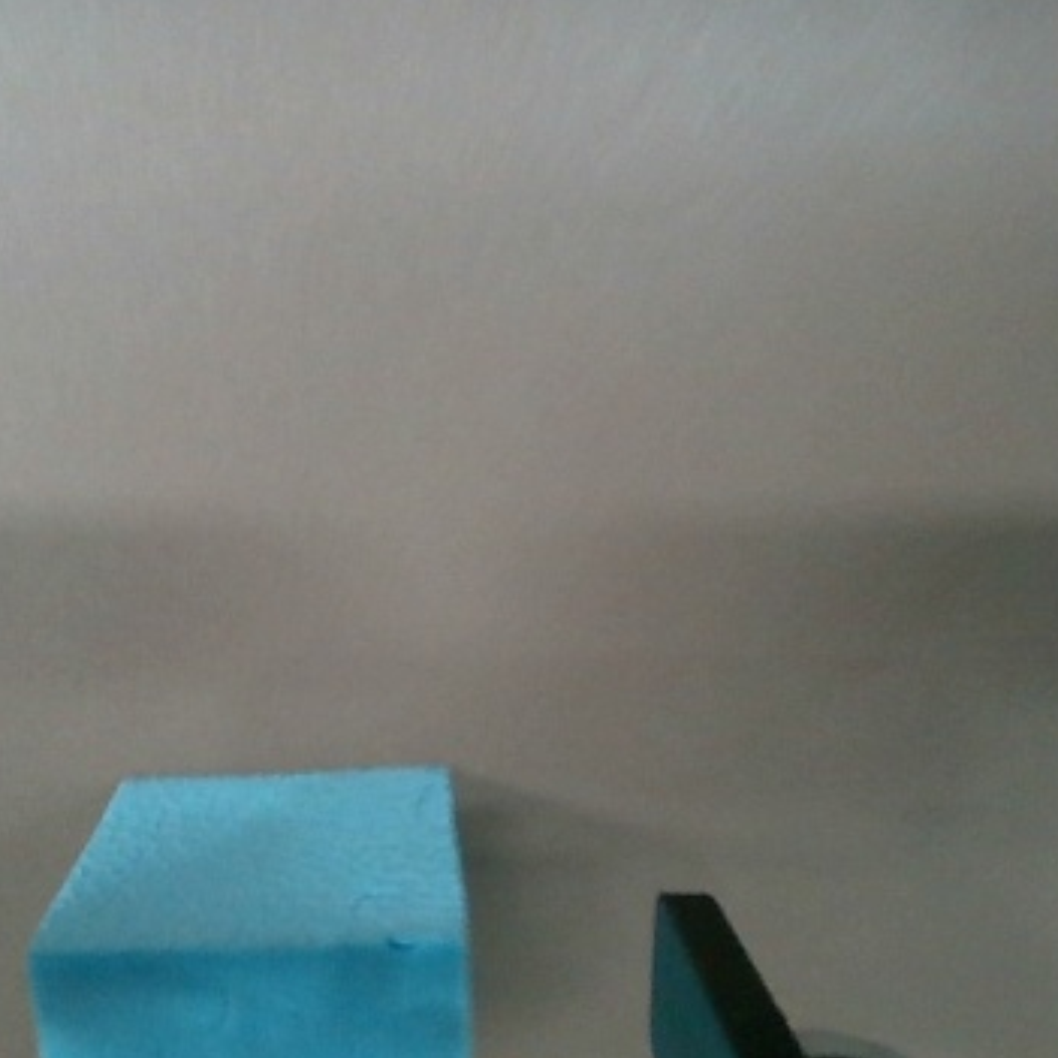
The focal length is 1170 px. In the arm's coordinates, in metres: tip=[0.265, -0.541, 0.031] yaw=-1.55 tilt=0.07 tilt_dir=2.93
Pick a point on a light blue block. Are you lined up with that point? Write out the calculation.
Light blue block: pixel (263, 984)
Where the gripper would land: (312, 952)
Gap right in the image ≈ -0.005 m
Gap up in the image ≈ 0.004 m
Image right, in the arm's axes = (cos(yaw), sin(yaw)) = (cos(-1.55), sin(-1.55)) = (0.021, -1.000)
Image up, in the arm's axes = (-sin(yaw), cos(yaw)) = (1.000, 0.021)
Move = gap right * image right + gap up * image up = -0.005 * (0.021, -1.000) + 0.004 * (1.000, 0.021) = (0.004, 0.005) m
Target = tip + move = (0.265, -0.541) + (0.004, 0.005) = (0.269, -0.536) m
Length of the move = sqrt(0.004^2 + 0.005^2) = 0.006 m
Lined up (within 0.02 m)? 0.006 < 0.02, so yes
